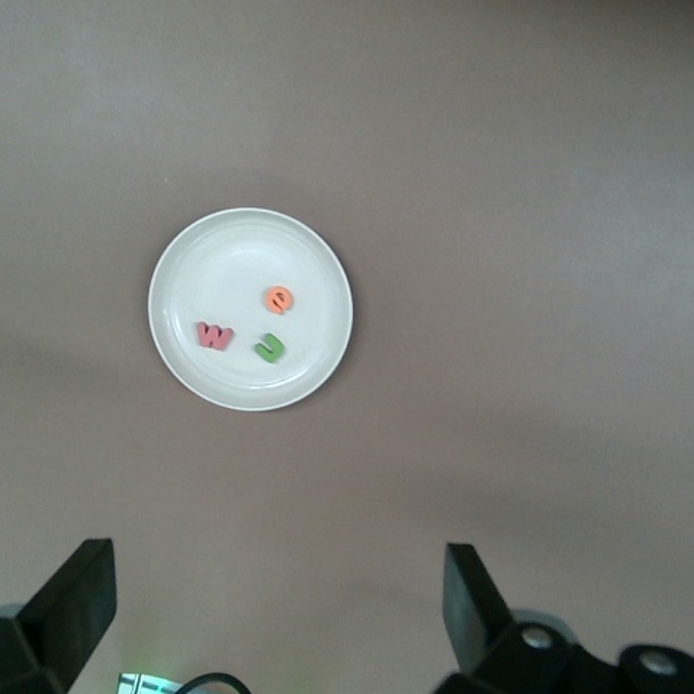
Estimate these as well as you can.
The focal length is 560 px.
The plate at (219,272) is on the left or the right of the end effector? left
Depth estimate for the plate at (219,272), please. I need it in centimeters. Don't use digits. fifty-six centimetres
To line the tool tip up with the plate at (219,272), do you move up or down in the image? up
